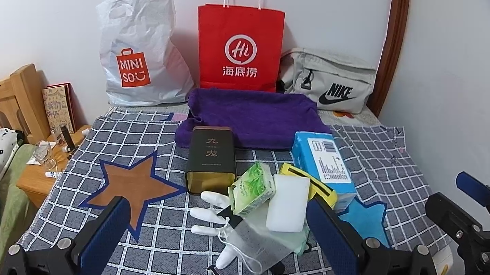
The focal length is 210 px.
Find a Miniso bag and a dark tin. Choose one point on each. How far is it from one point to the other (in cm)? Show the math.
Miniso bag: at (140, 55), depth ≈ 44.7 cm
Dark tin: at (212, 159), depth ≈ 33.9 cm
Gap in the image plane ≈ 29.0 cm
Depth gap = 44.7 - 33.9 = 10.8 cm
Distance = sqrt(gap in the image plane^2 + depth gap^2) = sqrt(29.0^2 + 10.8^2) = 30.9 cm
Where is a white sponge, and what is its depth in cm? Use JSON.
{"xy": [287, 203], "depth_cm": 26.7}
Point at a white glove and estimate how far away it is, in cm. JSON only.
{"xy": [212, 213], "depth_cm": 30.7}
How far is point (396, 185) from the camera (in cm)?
36.2
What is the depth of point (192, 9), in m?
0.557
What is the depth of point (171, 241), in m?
0.282
